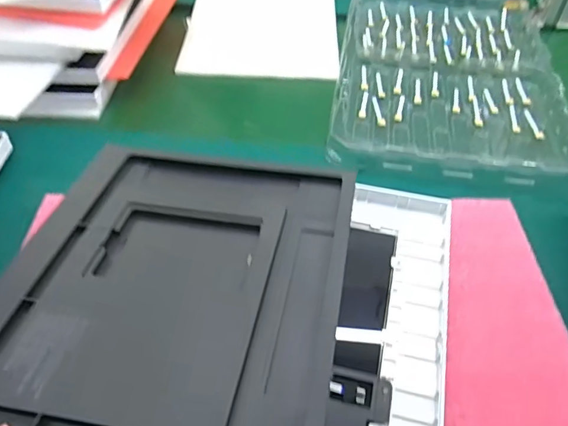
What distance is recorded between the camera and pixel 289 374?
29.1cm

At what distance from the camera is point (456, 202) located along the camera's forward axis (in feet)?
1.618

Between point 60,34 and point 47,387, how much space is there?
1.500 feet

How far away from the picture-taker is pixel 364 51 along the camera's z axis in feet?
2.427

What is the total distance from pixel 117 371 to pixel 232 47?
62.3cm

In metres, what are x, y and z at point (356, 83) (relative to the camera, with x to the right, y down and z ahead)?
(0.104, -0.185, 0.671)

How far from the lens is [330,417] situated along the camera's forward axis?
12.85 inches

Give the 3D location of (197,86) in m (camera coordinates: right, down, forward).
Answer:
(-0.127, -0.186, 0.692)

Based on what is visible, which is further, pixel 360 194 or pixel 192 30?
pixel 192 30

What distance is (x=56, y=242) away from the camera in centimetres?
36.4

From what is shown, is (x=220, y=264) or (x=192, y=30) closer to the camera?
(x=220, y=264)

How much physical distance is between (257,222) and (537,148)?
0.413 m

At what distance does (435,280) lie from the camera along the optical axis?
0.405 meters

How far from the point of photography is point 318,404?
0.891 feet

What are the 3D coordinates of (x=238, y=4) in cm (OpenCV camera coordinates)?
(-8.1, -37.3, 84.3)

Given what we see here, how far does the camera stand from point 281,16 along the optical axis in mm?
836

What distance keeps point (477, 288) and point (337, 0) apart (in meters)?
0.636

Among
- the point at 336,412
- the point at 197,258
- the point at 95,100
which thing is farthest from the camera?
the point at 95,100

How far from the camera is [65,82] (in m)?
0.597

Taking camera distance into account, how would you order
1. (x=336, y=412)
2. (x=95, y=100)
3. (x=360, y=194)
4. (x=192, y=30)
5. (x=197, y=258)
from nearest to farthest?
(x=336, y=412), (x=197, y=258), (x=360, y=194), (x=95, y=100), (x=192, y=30)

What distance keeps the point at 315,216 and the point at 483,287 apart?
0.549ft

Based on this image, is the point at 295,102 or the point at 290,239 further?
the point at 295,102

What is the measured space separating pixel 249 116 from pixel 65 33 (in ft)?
0.836
